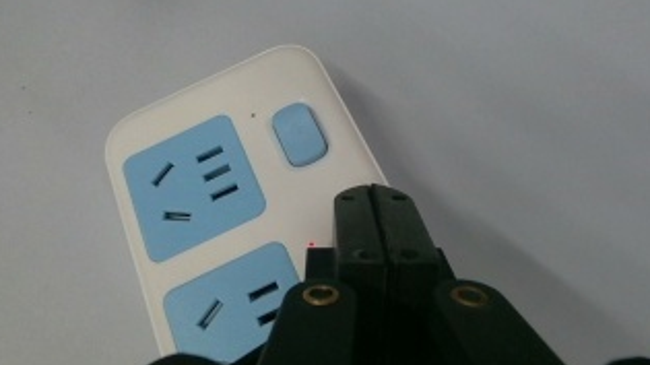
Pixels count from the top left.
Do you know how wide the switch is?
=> ~11 millimeters
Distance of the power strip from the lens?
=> ~119 millimeters
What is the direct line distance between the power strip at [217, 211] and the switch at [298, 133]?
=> ~30 millimeters
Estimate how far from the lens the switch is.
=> ~122 millimeters
